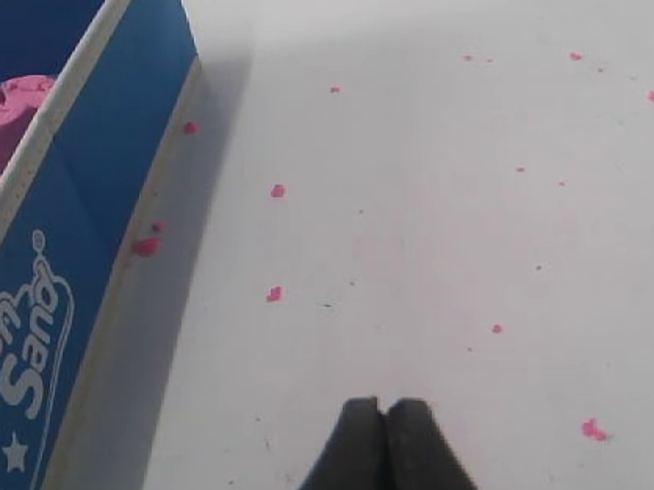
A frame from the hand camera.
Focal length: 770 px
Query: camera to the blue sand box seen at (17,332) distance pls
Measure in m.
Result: approximately 0.267 meters
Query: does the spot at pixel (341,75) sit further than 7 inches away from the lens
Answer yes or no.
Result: yes
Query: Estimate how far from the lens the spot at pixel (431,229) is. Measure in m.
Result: approximately 0.341 meters
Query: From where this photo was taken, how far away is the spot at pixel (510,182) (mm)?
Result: approximately 353 millimeters
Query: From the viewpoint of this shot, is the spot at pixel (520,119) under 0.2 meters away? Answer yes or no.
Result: no
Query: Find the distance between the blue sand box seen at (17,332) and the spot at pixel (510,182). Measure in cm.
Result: approximately 21.6 centimeters
